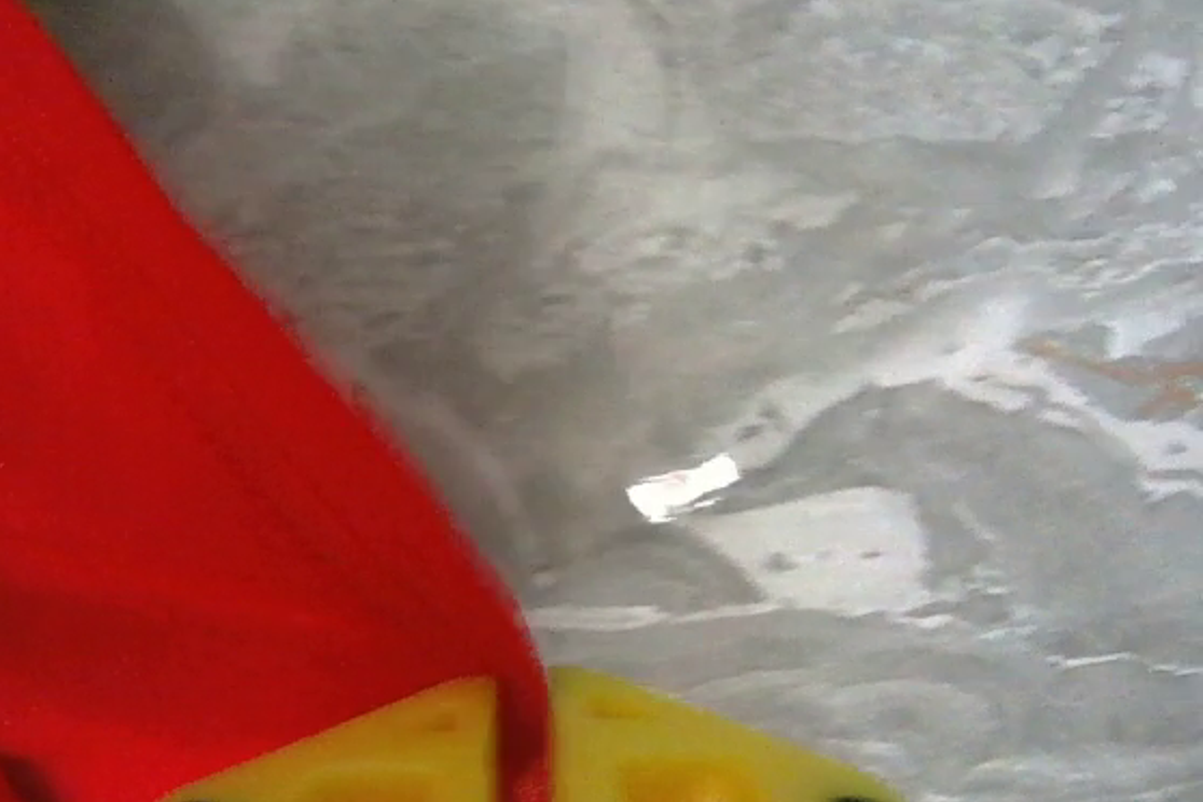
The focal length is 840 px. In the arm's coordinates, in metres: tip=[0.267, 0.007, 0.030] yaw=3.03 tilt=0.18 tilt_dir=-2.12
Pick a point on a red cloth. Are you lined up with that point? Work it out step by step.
Red cloth: at (83, 479)
Going straight down, the gripper lands at: (512, 618)
Gap right in the picture ~ -0.047 m
Gap up in the picture ~ 0.026 m
Picture right, in the arm's axes = (cos(yaw), sin(yaw)) = (cos(3.03), sin(3.03)) = (-0.994, 0.111)
Picture up, in the arm's axes = (-sin(yaw), cos(yaw)) = (-0.111, -0.994)
Move = gap right * picture right + gap up * picture up = -0.047 * (-0.994, 0.111) + 0.026 * (-0.111, -0.994) = (0.044, -0.031) m
Target = tip + move = (0.267, 0.007) + (0.044, -0.031) = (0.311, -0.024) m
Distance to move = sqrt(0.044**2 + (-0.031)**2) = 0.054 m
Lined up (within 0.02 m)? 0.054 >= 0.02, so no
